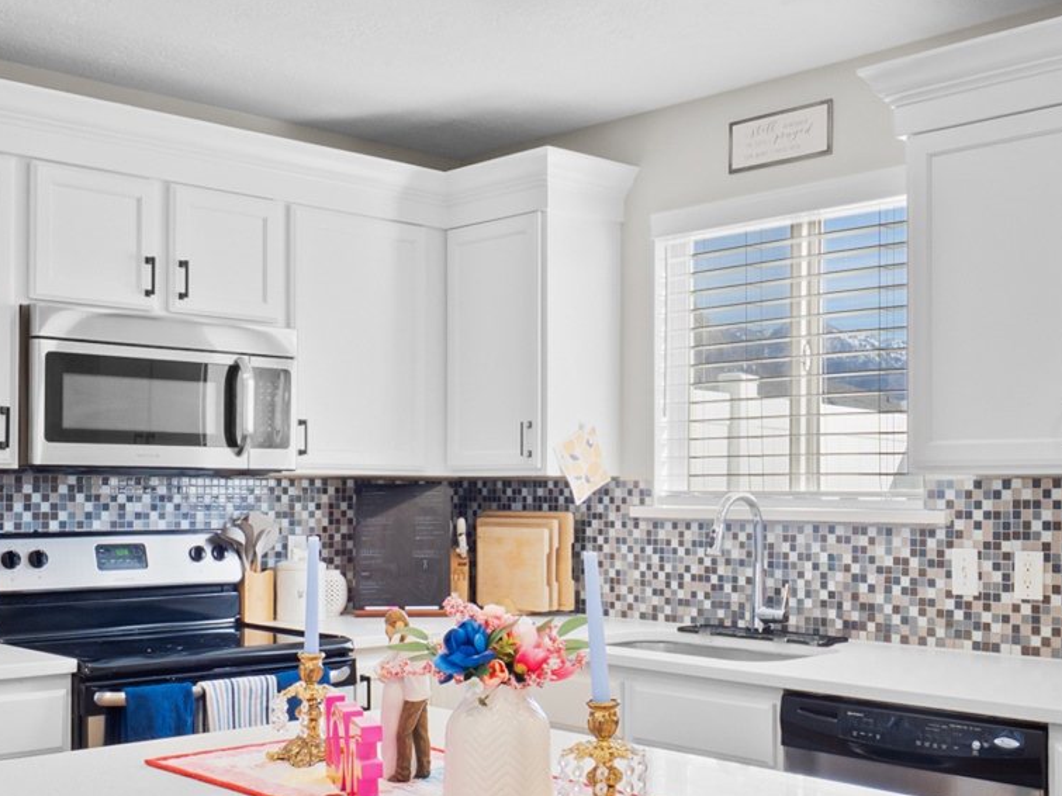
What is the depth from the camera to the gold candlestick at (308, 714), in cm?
198.1
